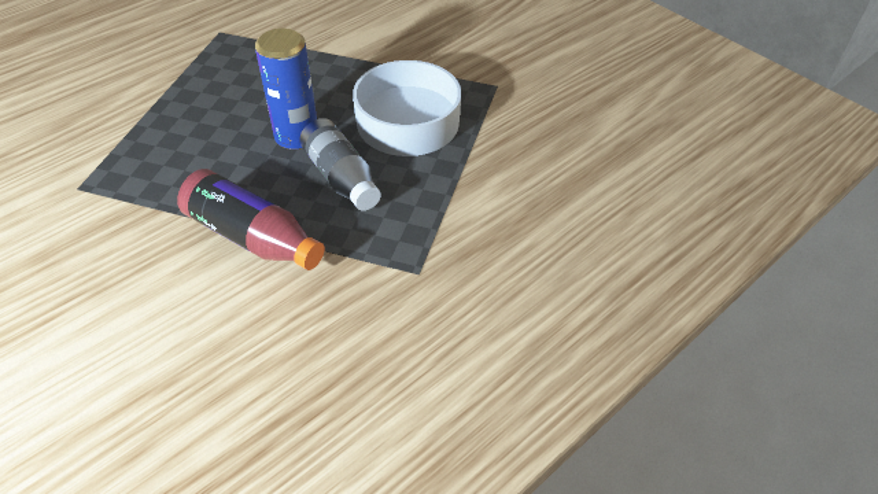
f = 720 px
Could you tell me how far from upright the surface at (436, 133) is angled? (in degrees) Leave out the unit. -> 1
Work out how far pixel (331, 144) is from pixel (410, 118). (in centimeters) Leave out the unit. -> 13
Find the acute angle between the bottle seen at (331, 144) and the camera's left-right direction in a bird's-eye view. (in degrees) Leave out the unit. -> 58
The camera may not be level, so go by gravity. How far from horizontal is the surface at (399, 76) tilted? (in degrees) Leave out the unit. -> 89
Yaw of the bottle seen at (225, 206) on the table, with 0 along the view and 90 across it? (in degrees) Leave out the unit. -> 57
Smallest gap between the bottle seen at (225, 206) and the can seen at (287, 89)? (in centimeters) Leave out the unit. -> 10
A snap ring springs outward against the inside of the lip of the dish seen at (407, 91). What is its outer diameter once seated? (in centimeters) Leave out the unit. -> 12
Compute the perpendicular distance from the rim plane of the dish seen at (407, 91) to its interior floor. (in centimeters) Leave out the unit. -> 4
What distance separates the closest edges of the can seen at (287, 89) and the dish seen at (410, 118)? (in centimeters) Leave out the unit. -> 5
